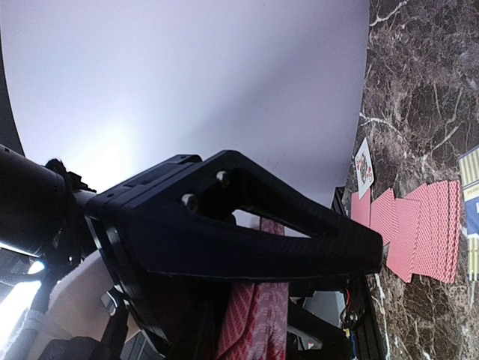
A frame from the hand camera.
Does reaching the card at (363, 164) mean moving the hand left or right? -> Pretty sure it's right.
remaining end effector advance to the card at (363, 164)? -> Approx. 307 mm.
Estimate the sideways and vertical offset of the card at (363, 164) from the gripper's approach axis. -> Shift 219 mm right and 59 mm down.
